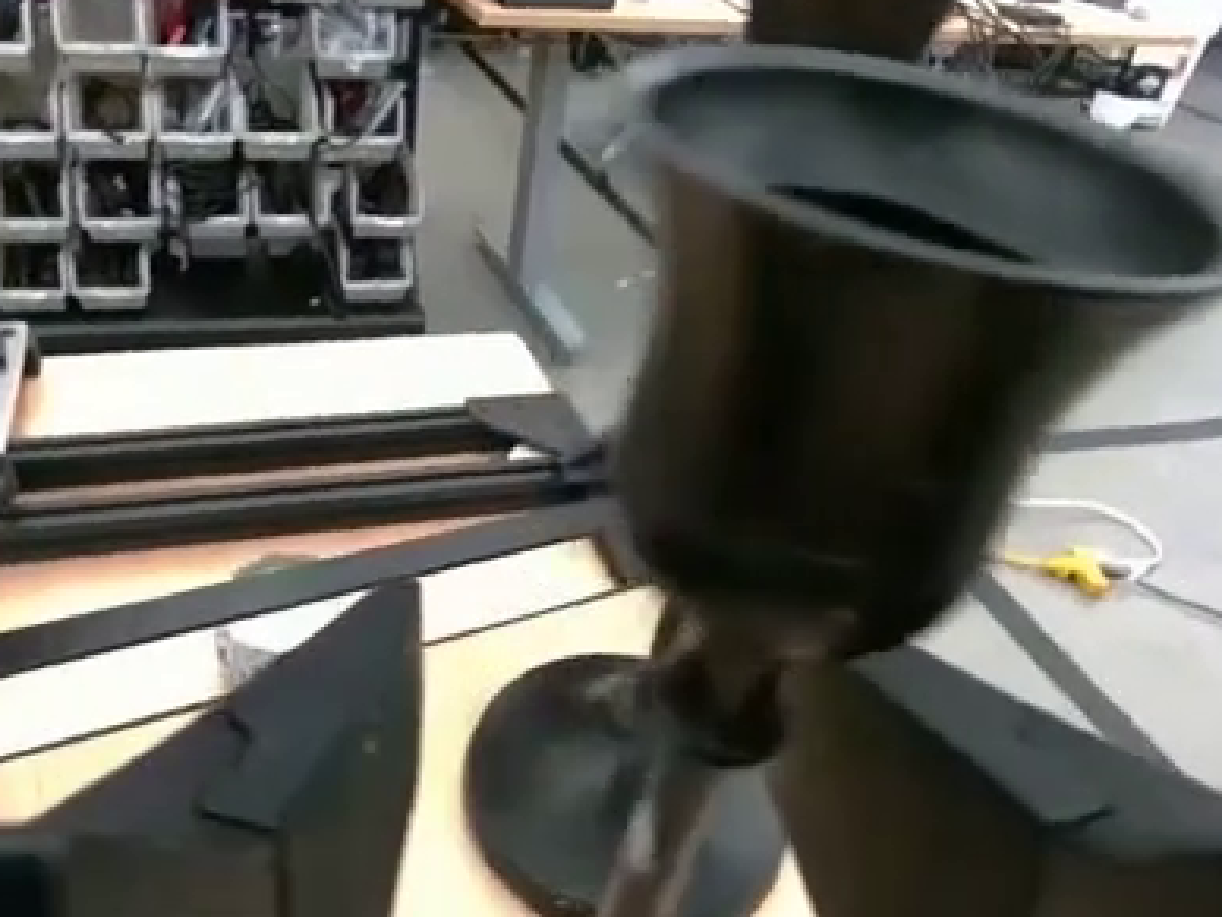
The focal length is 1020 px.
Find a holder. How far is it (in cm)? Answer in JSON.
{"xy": [11, 96], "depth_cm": 186.8}
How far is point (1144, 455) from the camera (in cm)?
230.5
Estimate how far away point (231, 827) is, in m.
0.058
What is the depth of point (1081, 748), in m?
0.067
